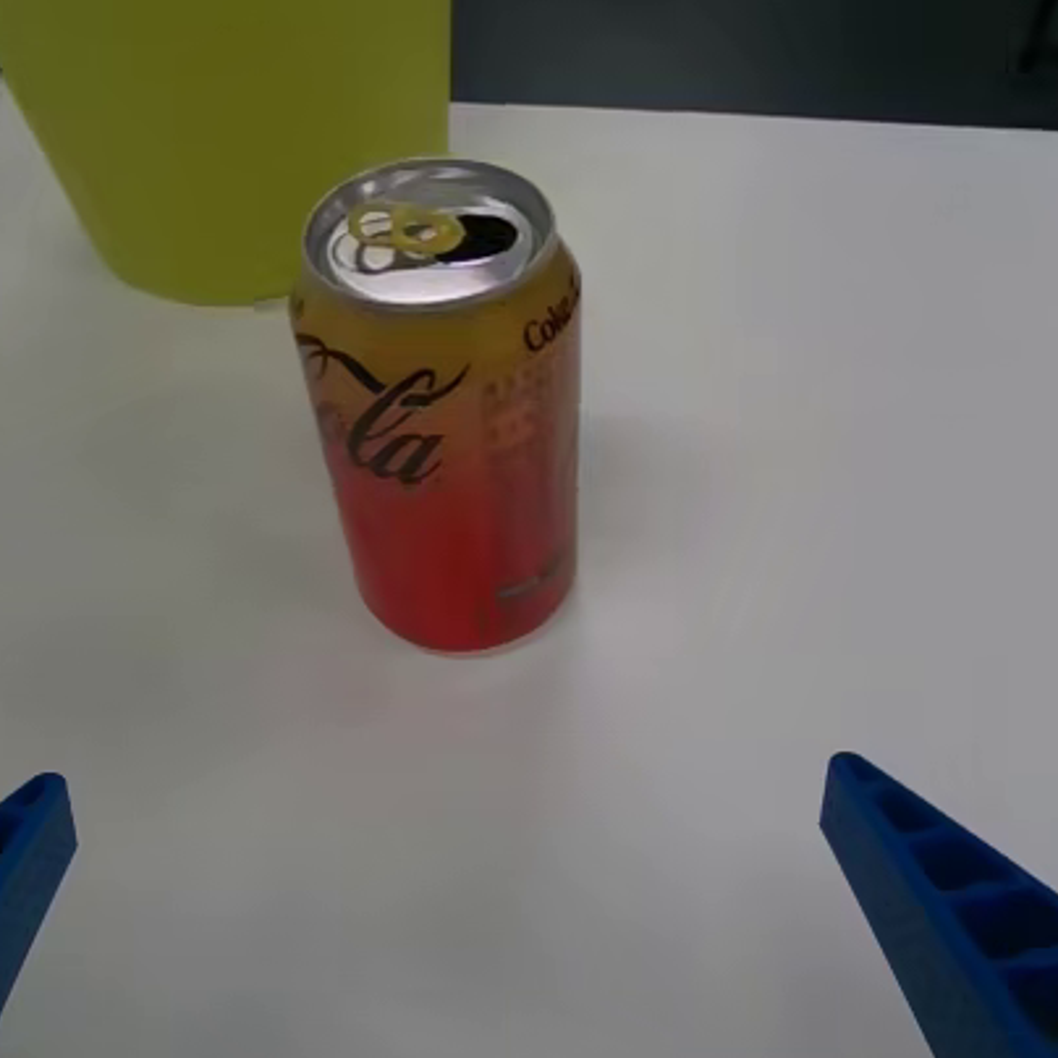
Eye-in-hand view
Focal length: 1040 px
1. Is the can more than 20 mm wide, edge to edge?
Yes
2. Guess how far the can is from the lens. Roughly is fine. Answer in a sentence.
From the lens, the can is about 204 mm away.
